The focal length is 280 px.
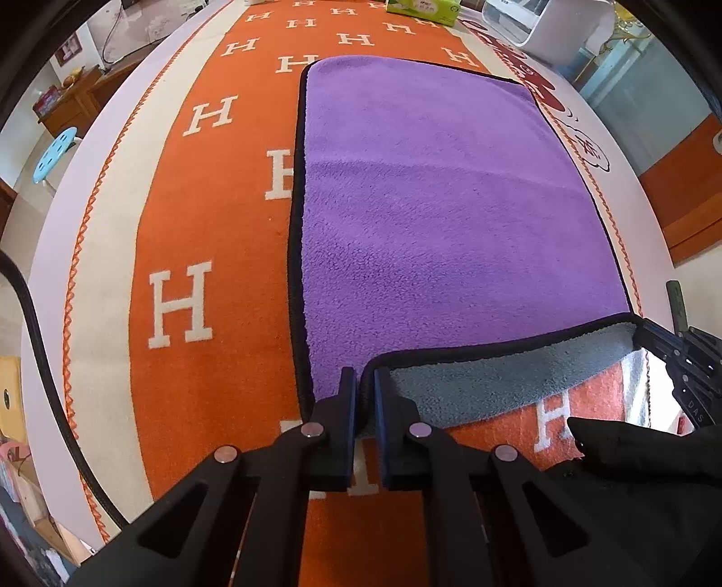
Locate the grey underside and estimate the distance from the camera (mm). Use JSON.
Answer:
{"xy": [497, 384], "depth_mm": 136}

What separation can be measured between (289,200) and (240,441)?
5.62 inches

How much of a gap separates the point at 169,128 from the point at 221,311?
193 millimetres

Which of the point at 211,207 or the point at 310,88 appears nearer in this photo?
the point at 211,207

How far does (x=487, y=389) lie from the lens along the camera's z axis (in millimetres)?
135

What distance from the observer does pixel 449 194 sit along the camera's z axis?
6.70 inches

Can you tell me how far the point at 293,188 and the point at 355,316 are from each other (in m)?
0.092

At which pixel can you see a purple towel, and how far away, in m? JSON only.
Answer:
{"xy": [442, 217], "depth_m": 0.165}

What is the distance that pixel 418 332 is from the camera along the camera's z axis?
0.470 ft

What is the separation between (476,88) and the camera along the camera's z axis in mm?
219

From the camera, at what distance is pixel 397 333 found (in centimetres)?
14.2

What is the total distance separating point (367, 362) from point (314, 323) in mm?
34

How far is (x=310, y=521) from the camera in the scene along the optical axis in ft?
0.383

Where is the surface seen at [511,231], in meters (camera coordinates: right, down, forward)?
(0.107, -0.053, 0.170)

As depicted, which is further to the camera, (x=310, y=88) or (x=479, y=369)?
(x=310, y=88)

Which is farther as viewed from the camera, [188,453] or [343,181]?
[343,181]

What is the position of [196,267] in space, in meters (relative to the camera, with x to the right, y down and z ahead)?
(-0.096, -0.023, 0.143)

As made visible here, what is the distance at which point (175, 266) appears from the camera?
0.467ft

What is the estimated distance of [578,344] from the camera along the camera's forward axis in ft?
0.480
